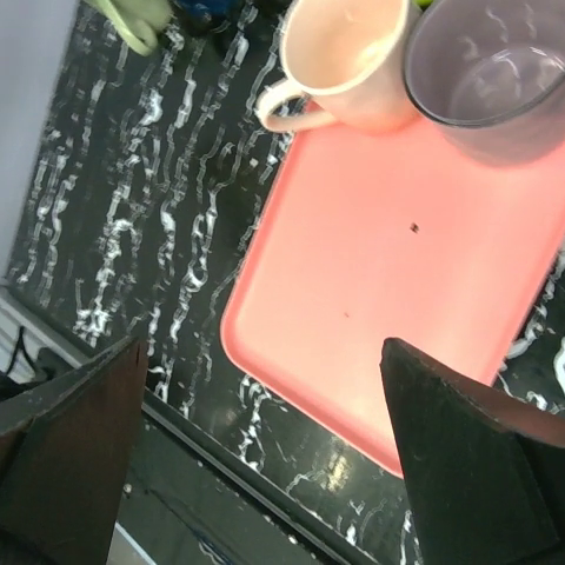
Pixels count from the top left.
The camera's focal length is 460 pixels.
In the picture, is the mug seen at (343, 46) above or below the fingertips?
Above.

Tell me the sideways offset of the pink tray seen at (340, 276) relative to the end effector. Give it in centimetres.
Right: 6.0 centimetres.

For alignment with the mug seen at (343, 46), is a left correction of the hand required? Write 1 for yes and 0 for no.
0

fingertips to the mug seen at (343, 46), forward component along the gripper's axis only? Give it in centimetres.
27.1 centimetres.

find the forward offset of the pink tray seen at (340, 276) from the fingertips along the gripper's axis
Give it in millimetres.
164 millimetres.

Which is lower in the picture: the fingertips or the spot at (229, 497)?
The spot at (229, 497).

